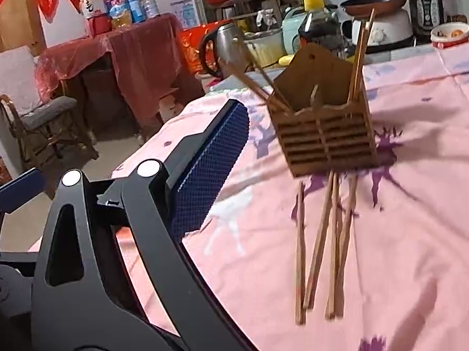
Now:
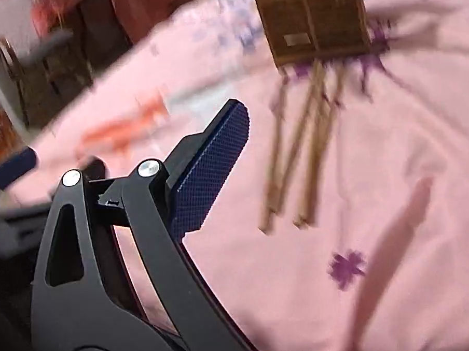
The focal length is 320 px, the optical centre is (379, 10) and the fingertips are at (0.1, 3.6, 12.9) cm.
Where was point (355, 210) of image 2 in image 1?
[375, 304]
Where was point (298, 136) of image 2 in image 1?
[320, 242]
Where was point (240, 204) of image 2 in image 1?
[277, 302]
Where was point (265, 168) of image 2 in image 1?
[294, 271]
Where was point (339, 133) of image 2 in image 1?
[356, 241]
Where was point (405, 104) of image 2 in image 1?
[413, 214]
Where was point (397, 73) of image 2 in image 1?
[405, 184]
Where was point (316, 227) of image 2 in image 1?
[342, 320]
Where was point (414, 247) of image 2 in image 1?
[425, 331]
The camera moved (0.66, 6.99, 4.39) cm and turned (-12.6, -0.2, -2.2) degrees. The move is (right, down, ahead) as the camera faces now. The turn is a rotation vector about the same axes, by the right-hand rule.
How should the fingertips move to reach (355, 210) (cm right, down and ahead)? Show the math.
In image 1: (375, 304)
Lens distortion: too large to triangulate
Estimated depth: about 21.5 cm
Right of the camera: about -1.9 cm
Down from the camera: about 15.7 cm
Offset = (right, down, depth) - fingertips = (-1.9, 15.7, 21.5) - (0.1, 3.6, 12.9) = (-2.0, 12.1, 8.6) cm
Between the fingers? no
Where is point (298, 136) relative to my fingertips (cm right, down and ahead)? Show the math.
In image 1: (320, 242)
Lens distortion: too large to triangulate
Estimated depth: about 30.6 cm
Right of the camera: about -8.3 cm
Down from the camera: about 13.0 cm
Offset = (right, down, depth) - fingertips = (-8.3, 13.0, 30.6) - (0.1, 3.6, 12.9) = (-8.4, 9.4, 17.7) cm
Between the fingers? no
